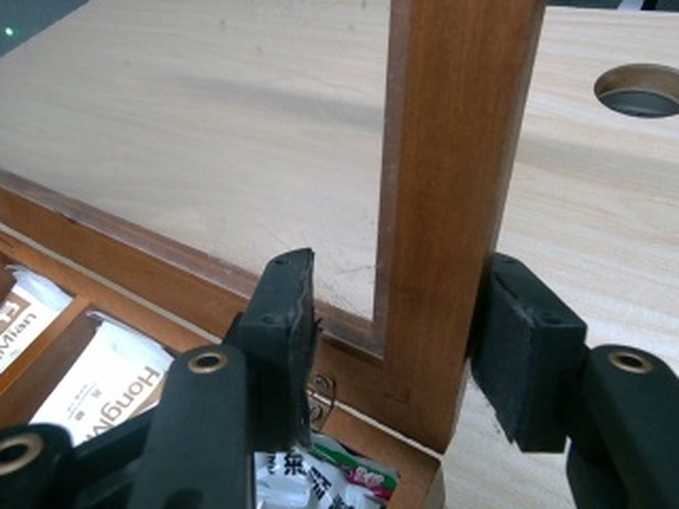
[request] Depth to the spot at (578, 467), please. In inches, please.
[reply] Roughly 2.7 in.
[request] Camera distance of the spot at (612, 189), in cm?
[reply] 20.6 cm or so.
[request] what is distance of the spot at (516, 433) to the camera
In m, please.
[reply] 0.074 m, roughly.
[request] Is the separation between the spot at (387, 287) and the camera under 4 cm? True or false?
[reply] false
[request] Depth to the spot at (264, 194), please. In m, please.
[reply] Around 0.095 m.
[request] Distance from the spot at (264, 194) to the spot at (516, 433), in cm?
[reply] The distance is about 6.4 cm.
